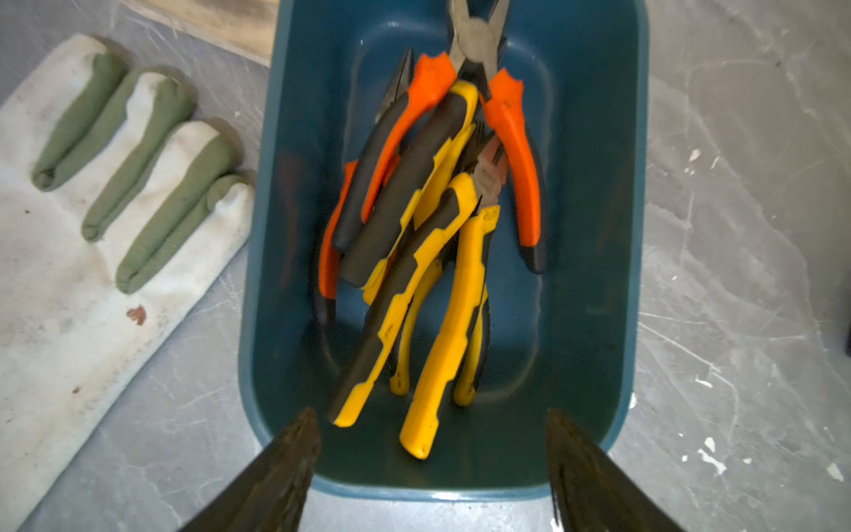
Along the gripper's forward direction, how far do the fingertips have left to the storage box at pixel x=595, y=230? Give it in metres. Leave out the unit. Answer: 0.078
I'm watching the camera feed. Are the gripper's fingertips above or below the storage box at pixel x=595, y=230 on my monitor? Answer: Below.
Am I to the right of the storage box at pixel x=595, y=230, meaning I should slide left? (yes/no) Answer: No.
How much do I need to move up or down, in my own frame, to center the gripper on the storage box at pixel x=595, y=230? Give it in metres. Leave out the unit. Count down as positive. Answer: -0.031
